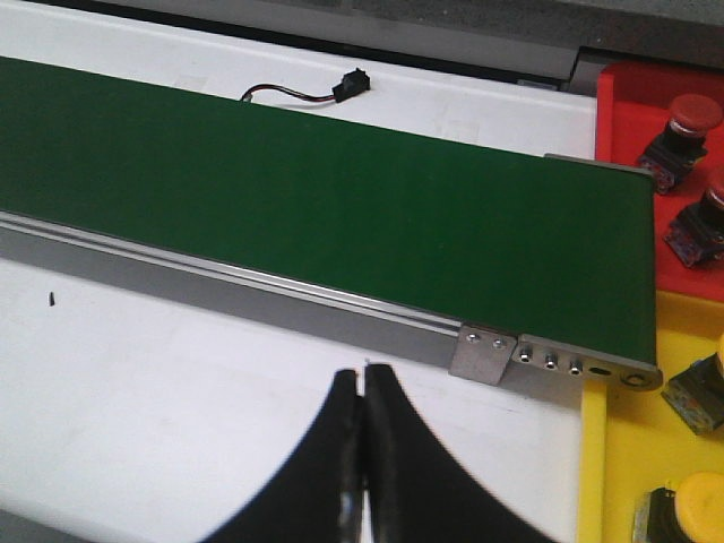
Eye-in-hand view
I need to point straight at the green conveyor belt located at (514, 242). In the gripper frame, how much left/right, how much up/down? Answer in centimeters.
9.7 cm right and 4.7 cm down.
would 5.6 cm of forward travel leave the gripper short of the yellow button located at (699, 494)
Yes.
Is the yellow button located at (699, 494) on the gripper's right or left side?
Right.
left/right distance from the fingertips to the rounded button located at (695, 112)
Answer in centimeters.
24.6 cm right.
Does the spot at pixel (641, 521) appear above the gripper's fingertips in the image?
No.
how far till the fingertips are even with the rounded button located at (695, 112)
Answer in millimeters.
336 mm.
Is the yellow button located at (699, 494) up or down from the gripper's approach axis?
Down.
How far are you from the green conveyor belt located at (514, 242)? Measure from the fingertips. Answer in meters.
0.270 m.
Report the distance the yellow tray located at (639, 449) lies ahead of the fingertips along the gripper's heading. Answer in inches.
7.6 in.
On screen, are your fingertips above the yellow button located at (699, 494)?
Yes.
